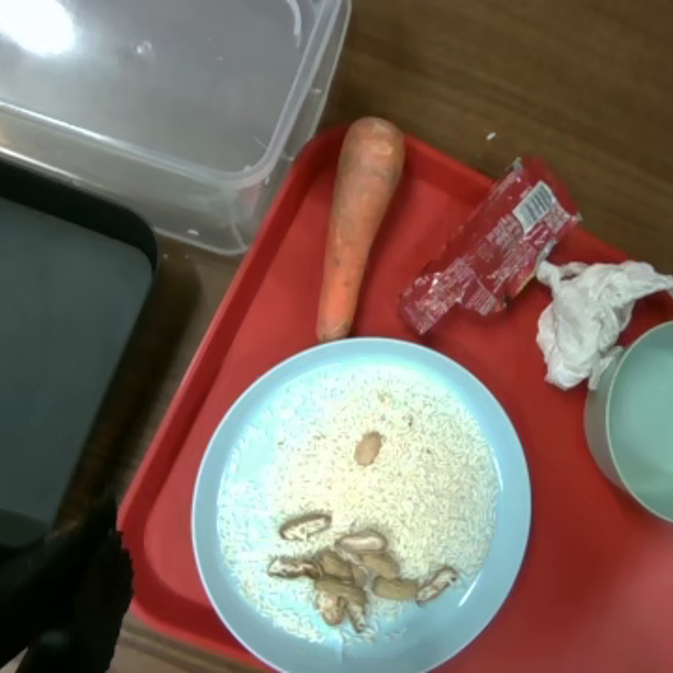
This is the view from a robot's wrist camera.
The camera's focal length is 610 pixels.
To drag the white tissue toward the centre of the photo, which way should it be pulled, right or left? Left.
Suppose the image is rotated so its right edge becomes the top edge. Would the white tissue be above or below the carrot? Above.
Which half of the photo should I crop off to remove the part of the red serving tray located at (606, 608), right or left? Right.
